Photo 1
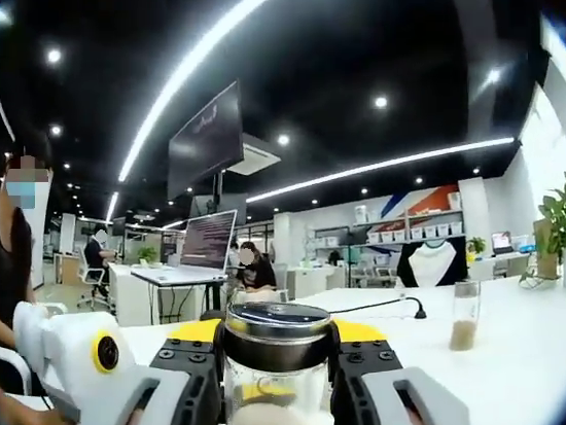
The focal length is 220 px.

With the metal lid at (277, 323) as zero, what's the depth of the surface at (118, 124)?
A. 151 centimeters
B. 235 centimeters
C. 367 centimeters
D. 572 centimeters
B
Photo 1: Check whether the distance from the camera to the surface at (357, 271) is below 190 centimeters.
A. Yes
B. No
B
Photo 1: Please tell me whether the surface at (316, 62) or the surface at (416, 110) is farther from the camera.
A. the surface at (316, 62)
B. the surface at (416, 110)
B
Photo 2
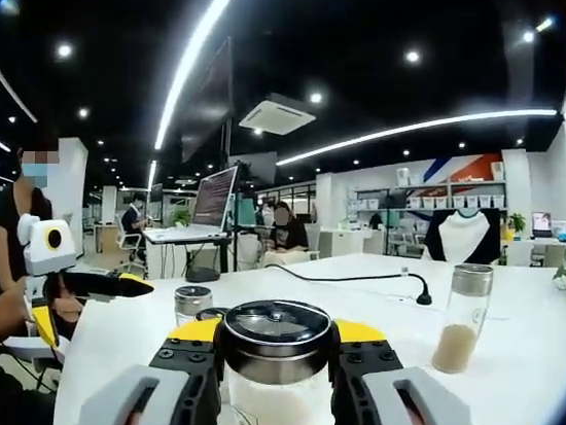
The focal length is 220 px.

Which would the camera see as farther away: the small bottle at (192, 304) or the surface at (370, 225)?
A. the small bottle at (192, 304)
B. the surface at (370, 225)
B
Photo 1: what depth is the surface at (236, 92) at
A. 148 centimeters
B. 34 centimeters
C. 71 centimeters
C
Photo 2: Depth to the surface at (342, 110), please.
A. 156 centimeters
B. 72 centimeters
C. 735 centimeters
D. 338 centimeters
D
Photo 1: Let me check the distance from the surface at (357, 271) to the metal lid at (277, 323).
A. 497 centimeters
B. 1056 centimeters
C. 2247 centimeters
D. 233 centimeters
A
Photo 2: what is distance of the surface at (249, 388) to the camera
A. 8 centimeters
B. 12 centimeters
A
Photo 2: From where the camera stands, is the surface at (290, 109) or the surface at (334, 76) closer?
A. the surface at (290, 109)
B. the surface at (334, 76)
B
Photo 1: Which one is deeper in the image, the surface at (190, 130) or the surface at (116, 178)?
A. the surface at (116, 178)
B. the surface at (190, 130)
A
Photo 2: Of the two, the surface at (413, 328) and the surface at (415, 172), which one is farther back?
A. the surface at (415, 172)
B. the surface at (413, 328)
A
